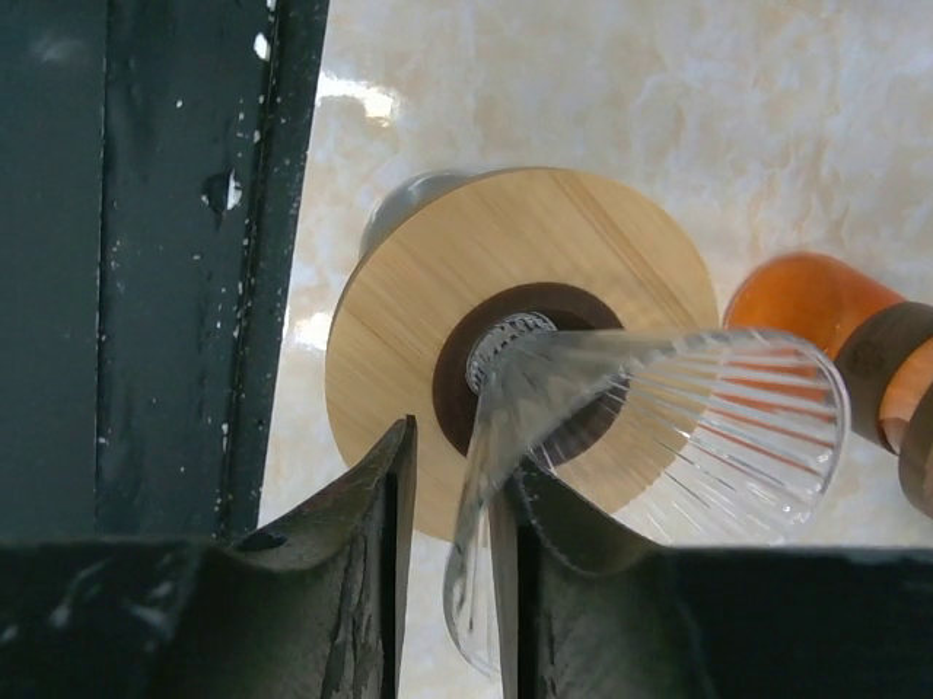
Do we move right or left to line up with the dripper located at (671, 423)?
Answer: Right.
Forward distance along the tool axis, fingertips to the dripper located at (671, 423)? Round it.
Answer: 0.02m.
